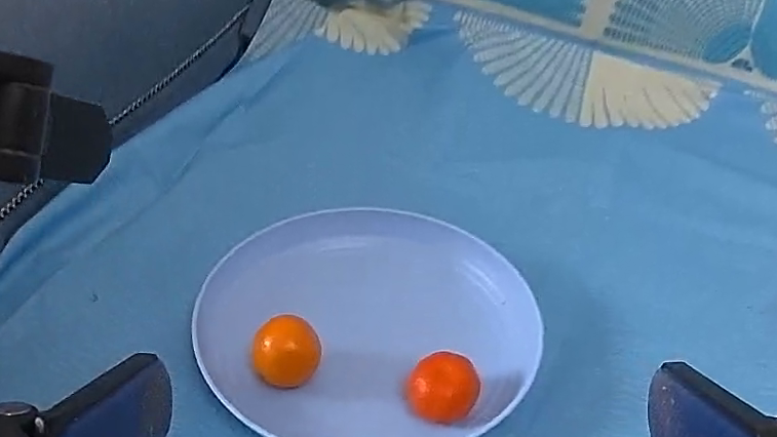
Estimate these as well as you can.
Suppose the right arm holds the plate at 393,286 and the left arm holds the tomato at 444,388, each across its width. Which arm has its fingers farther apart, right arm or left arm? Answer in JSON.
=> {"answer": "right arm"}
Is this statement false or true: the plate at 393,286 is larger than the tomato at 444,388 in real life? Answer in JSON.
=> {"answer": "true"}
